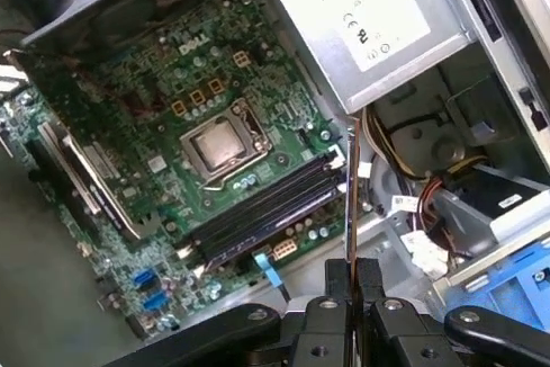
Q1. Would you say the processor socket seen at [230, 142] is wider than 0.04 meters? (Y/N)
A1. Y

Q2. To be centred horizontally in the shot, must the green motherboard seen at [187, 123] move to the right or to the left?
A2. Right

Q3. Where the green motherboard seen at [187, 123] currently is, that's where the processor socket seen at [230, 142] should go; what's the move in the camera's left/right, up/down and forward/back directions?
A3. 0.037 meters to the left; 0.016 meters up; 0.001 meters forward

